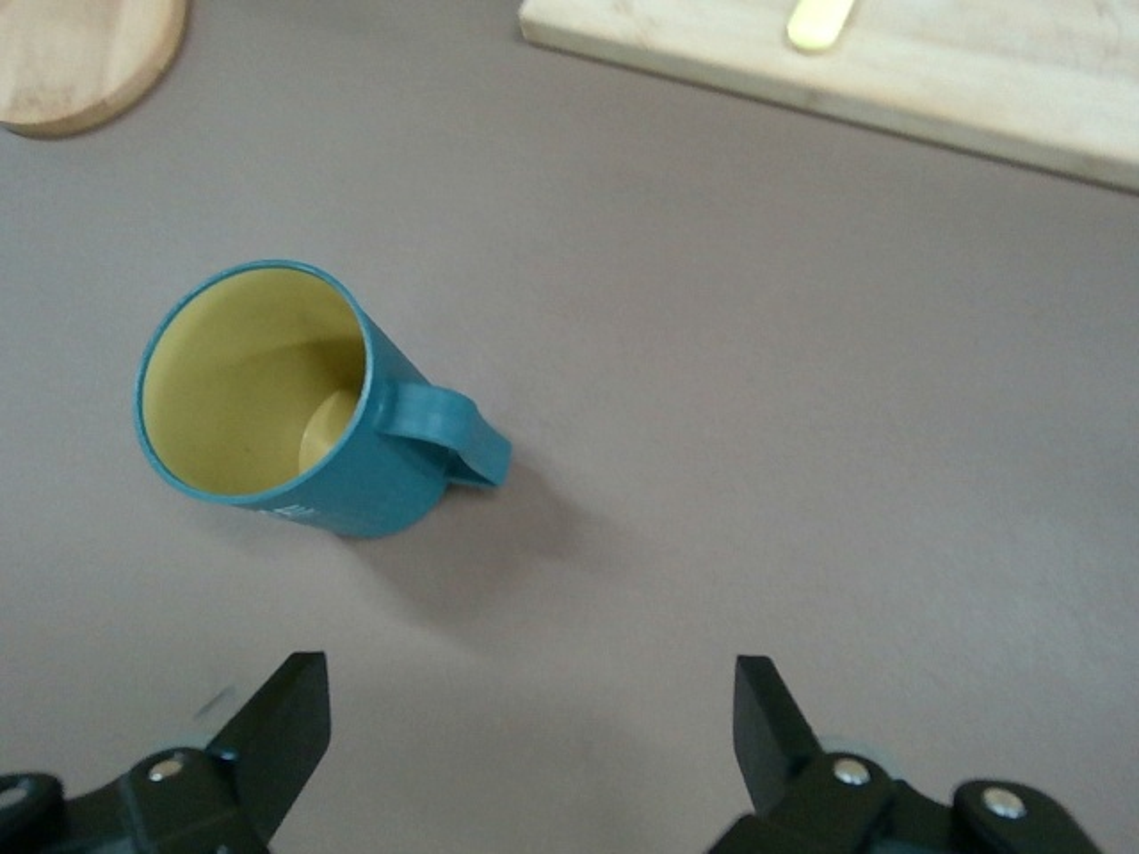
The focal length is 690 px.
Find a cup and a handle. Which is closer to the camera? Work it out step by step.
Cup: pixel (278, 408), depth ~ 29.0 cm
Handle: pixel (429, 413), depth ~ 21.9 cm
Compare the depths: 21.9 < 29.0
Answer: handle
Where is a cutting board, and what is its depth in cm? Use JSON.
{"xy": [1025, 80], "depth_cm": 29.3}
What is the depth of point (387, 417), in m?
0.218
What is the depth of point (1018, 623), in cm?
24.8
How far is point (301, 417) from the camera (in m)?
0.305
